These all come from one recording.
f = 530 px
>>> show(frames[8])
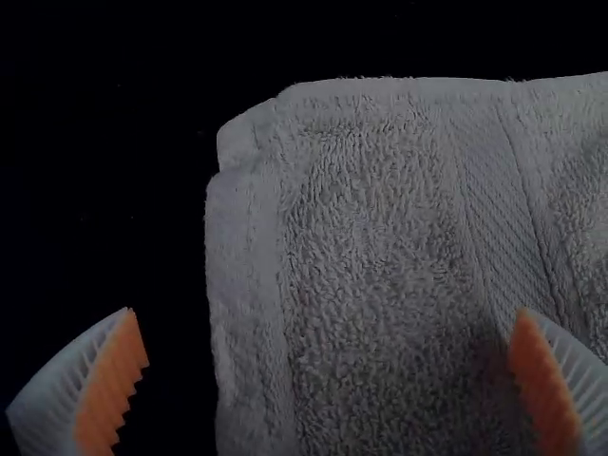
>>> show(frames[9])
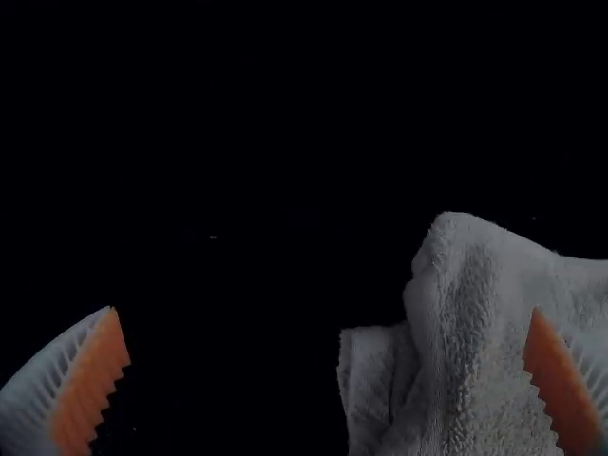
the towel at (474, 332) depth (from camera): 0.158 m
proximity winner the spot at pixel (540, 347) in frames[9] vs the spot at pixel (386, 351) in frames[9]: the spot at pixel (540, 347) in frames[9]
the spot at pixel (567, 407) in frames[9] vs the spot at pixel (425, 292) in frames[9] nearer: the spot at pixel (567, 407) in frames[9]
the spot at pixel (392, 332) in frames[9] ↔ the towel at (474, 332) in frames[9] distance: 0.026 m
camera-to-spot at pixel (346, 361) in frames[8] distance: 0.113 m
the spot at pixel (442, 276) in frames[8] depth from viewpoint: 0.121 m
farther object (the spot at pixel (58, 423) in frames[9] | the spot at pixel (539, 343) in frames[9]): the spot at pixel (539, 343) in frames[9]
